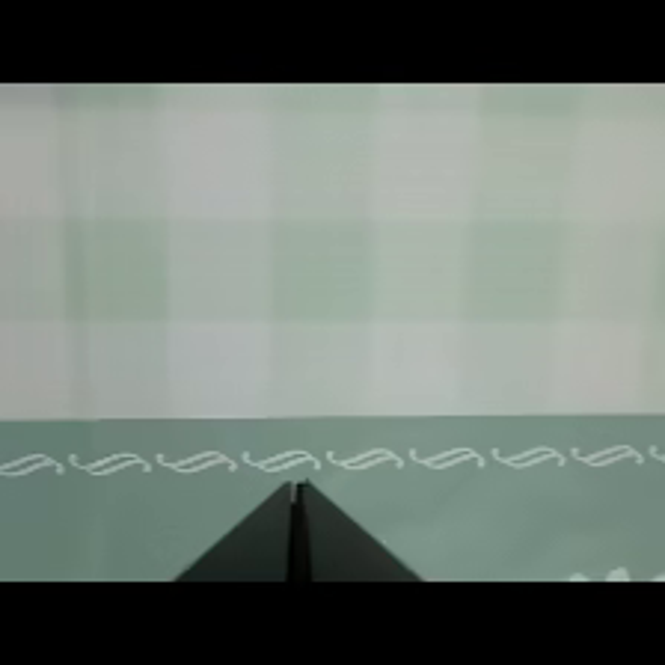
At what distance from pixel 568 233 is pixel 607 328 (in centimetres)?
4.5

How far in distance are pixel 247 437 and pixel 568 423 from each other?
142 mm

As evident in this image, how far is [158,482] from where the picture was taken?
294 mm

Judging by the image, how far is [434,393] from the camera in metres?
0.295

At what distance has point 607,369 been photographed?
0.299 metres

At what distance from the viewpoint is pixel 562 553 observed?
315 mm

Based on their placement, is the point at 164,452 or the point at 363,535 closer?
the point at 363,535

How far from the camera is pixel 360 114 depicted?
269 millimetres

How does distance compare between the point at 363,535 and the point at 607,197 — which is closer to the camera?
the point at 363,535

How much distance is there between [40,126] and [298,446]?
165 millimetres

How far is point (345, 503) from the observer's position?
301mm

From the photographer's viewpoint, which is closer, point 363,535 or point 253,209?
point 363,535

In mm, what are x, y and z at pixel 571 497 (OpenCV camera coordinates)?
(128, 58, 310)

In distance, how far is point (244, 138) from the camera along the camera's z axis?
0.268 metres

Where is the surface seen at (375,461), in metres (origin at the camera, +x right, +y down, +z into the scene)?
(0.038, 0.041, 0.299)

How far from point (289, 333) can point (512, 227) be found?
103mm

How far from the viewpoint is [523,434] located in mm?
302

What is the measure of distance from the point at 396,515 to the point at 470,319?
93mm

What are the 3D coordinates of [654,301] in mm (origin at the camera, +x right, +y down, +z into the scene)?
(157, -29, 293)

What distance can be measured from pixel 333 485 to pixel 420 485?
1.52 inches

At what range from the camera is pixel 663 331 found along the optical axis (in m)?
0.297
